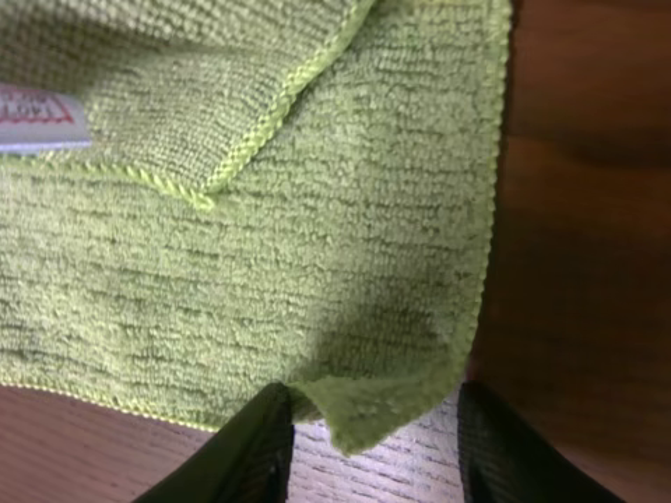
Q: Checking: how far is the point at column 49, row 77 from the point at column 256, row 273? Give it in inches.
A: 2.6
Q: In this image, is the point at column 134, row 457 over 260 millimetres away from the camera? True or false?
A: false
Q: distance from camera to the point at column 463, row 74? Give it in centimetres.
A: 8.2
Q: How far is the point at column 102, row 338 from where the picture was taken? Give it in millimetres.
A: 126
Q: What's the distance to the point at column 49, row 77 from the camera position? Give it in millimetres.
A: 110
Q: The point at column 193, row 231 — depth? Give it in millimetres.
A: 110
